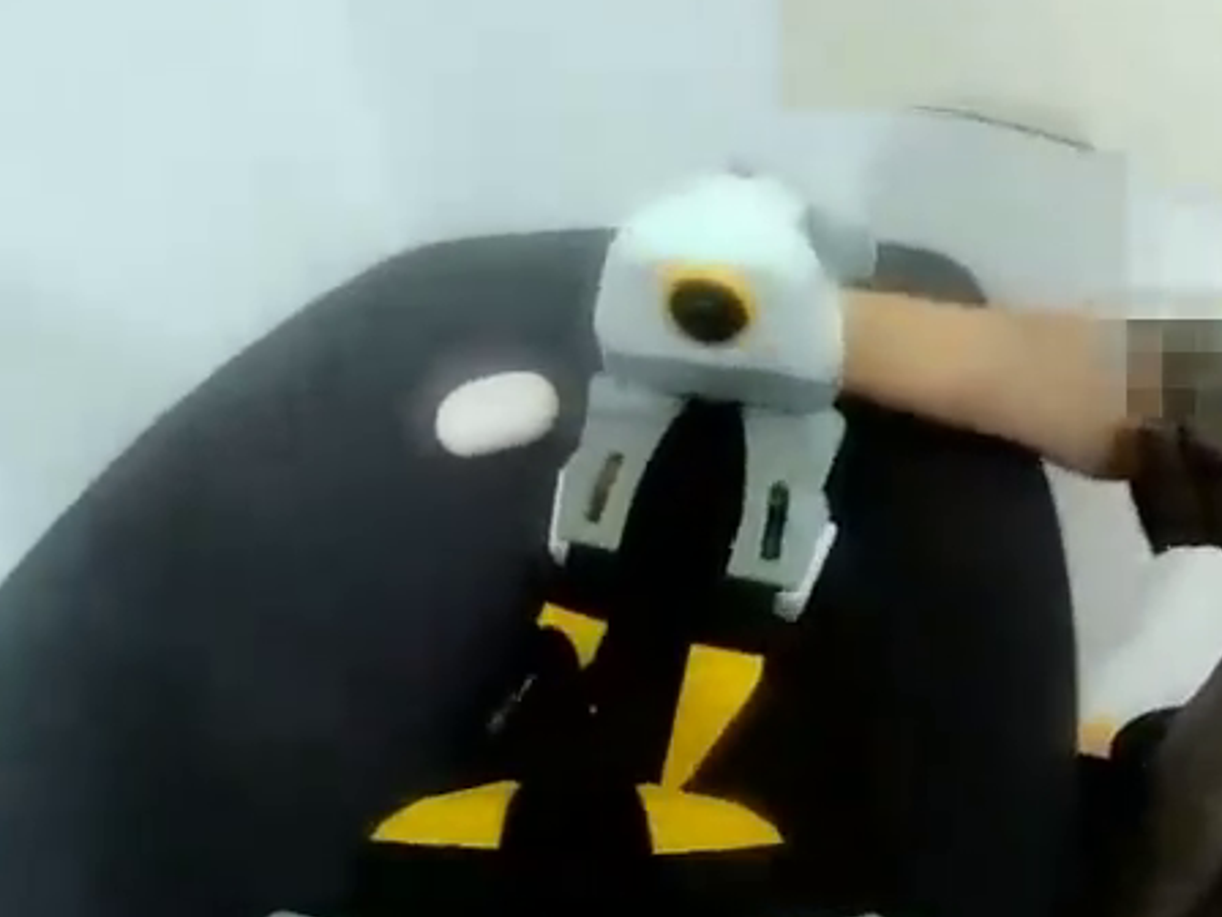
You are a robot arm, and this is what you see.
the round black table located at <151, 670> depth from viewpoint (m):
0.22
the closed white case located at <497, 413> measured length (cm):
6
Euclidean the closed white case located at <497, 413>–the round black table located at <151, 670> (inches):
9
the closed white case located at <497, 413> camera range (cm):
28
